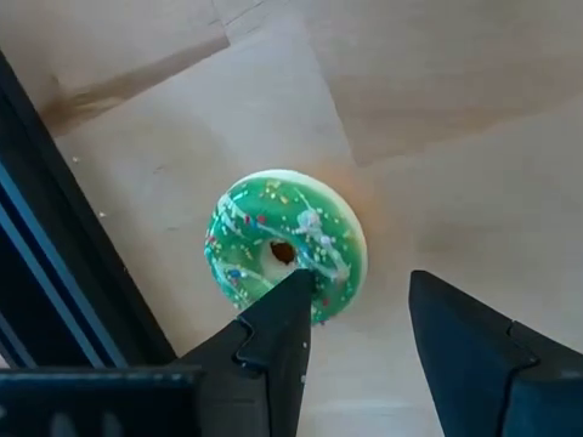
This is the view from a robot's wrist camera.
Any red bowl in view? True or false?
false
How far is the black frame rail seen at (x=12, y=219) from where the picture was taken (cm)? Roughly is fine. Just the number. Not visible? Then just say 'can't see it'.
14
